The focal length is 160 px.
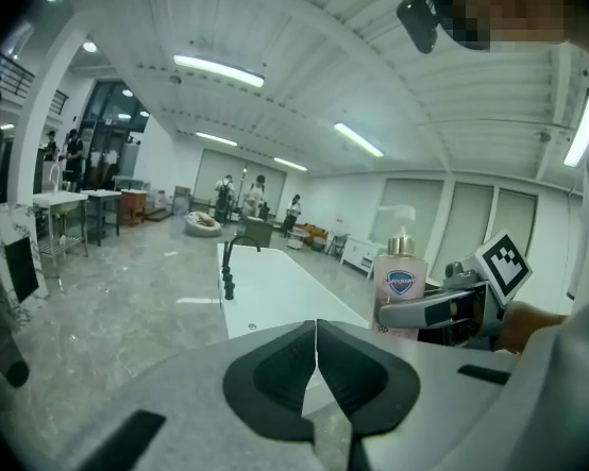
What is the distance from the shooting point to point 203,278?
1877mm

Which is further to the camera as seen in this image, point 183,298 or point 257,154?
point 257,154

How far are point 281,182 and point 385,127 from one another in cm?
457.0

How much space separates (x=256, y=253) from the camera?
1761 mm

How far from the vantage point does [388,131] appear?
226.1 centimetres

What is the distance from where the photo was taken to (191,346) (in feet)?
3.044

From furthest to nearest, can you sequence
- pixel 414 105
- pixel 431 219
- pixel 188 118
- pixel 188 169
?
pixel 188 169
pixel 188 118
pixel 431 219
pixel 414 105

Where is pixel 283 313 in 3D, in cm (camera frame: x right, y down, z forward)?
(-11.1, 71.3, 138.9)

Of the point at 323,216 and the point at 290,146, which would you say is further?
the point at 323,216

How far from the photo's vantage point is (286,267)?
165.8 cm

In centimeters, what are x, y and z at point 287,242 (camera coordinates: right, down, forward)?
(-19.6, 20.9, 450.8)

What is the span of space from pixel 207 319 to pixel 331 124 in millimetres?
3576

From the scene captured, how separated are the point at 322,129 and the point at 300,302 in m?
3.259

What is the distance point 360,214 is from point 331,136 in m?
2.220

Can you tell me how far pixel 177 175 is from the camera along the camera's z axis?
5.099 m

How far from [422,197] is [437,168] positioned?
2.294 ft

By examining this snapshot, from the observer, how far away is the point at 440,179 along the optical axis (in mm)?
2477

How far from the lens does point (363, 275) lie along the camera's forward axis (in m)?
3.402

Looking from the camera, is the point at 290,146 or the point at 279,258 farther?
the point at 290,146

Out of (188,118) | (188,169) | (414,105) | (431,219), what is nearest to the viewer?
(414,105)

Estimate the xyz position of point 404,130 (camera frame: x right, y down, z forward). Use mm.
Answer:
(1779, -1780, 2047)

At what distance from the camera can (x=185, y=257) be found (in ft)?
7.439

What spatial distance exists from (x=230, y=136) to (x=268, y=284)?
15.986 ft
